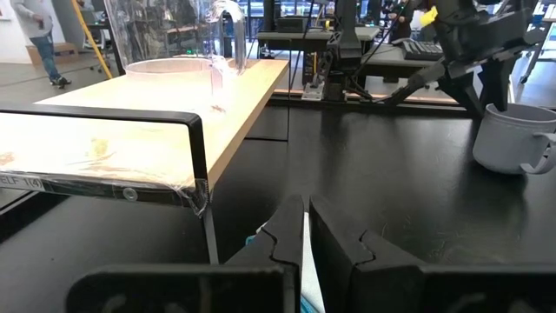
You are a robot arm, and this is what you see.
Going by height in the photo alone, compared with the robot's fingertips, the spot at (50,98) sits higher.
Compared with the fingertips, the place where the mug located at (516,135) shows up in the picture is higher.
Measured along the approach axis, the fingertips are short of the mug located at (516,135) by 28.0 cm.
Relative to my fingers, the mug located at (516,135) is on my right.
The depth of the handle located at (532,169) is 38.3 cm.
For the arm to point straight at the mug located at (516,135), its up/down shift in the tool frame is 4.5 cm down.
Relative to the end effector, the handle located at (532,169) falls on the right.
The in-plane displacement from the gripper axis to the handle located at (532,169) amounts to 33.6 cm to the right and 8.9 cm down.
